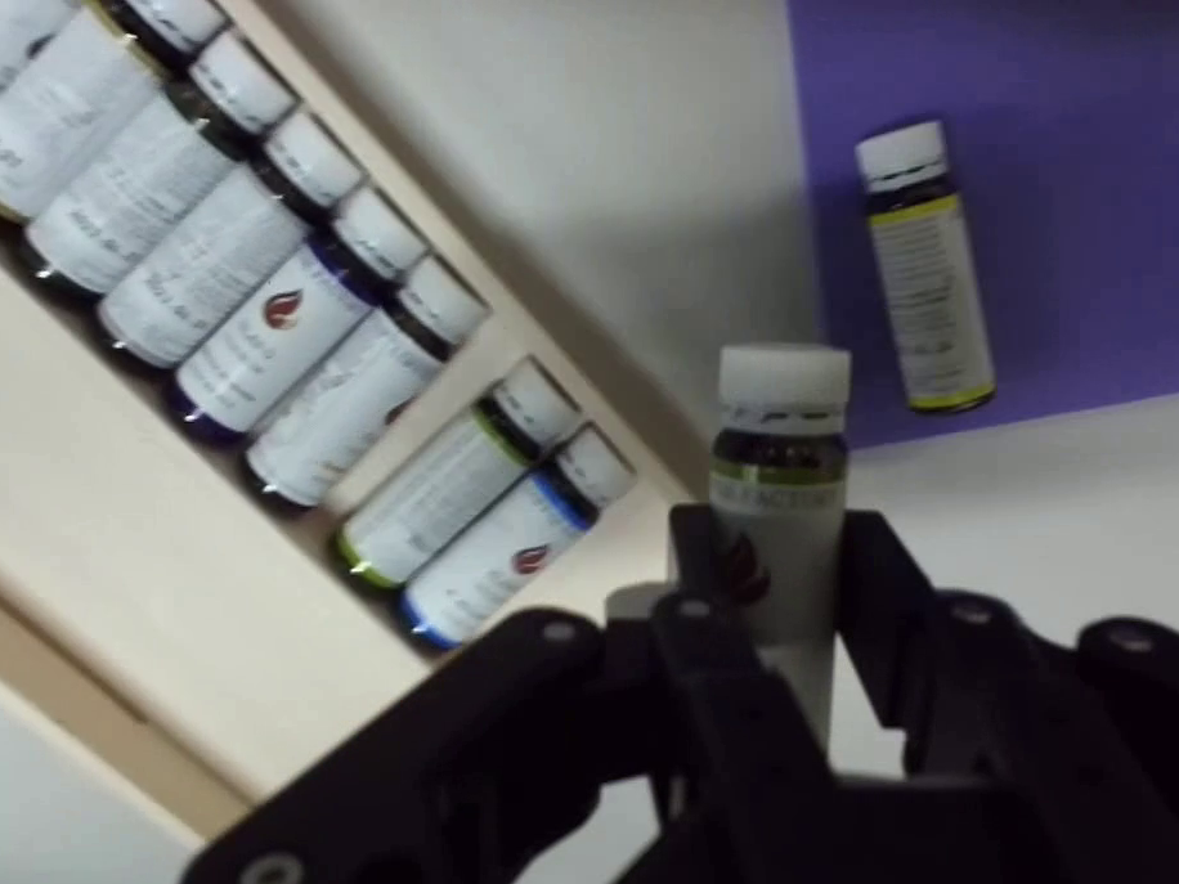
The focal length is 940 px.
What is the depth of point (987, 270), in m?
0.28
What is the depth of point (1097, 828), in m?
0.08
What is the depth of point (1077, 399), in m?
0.29
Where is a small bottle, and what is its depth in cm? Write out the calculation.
Pixel: (918, 227)
Edges: (898, 130), (956, 413)
Size in the image = √((956 - 898)² + (413 - 130)²) = 289 px
Actual size ≈ 7.8 cm
Distance from the camera = focal length × actual size / size in the image = 940 × 7.8 / 289 = 25.4 cm
